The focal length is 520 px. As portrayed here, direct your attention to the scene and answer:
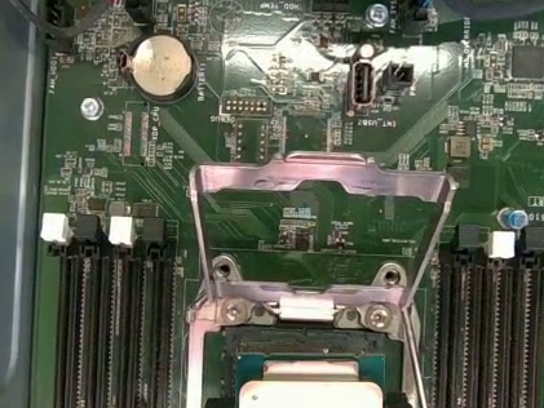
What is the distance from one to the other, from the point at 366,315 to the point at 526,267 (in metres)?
0.052

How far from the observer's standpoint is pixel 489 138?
0.170m

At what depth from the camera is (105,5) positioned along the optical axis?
0.510ft

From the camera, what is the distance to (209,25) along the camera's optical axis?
0.173 m

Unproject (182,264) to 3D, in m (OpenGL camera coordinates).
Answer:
(-0.029, -0.020, -0.170)

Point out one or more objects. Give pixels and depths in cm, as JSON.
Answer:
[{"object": "cpu cover", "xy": [321, 173], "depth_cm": 17.0}]

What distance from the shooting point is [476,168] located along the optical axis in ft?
0.559

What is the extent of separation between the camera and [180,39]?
169 millimetres

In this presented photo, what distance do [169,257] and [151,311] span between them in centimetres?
1.9

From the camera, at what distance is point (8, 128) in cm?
15.6

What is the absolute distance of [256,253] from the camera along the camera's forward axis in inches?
6.71

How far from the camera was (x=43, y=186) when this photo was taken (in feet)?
0.564

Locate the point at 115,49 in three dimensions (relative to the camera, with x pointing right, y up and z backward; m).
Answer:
(-0.053, 0.052, -0.173)

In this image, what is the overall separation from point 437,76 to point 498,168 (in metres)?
0.037

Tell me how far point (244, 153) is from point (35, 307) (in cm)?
8.6
